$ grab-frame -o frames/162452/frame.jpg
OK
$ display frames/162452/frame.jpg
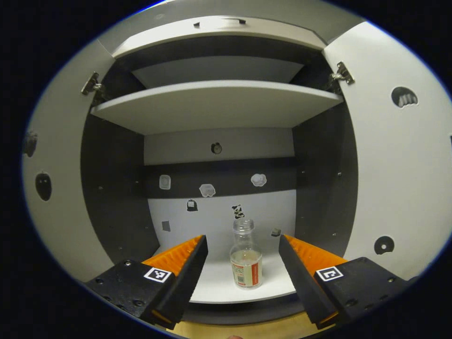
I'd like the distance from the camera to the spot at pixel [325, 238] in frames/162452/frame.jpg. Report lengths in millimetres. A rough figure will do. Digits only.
266
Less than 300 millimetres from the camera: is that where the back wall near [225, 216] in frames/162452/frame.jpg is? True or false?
false
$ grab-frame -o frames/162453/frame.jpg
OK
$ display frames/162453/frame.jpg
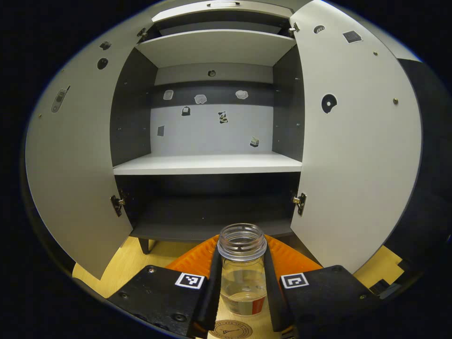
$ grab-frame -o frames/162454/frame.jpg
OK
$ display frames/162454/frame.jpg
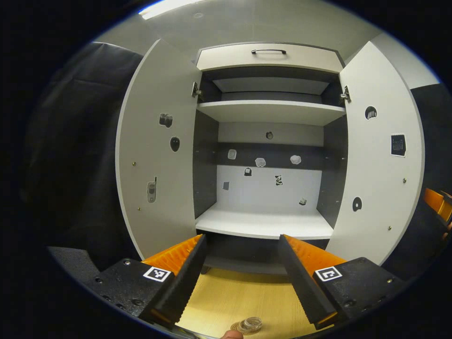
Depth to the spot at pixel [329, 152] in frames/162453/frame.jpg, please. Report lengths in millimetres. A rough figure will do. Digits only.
215
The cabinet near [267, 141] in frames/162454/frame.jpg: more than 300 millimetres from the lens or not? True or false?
true
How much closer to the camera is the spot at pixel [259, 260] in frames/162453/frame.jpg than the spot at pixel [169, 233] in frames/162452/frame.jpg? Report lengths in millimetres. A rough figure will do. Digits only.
335
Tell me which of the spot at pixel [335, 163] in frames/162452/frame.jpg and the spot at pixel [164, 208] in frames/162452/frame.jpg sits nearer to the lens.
spot at pixel [335, 163] in frames/162452/frame.jpg
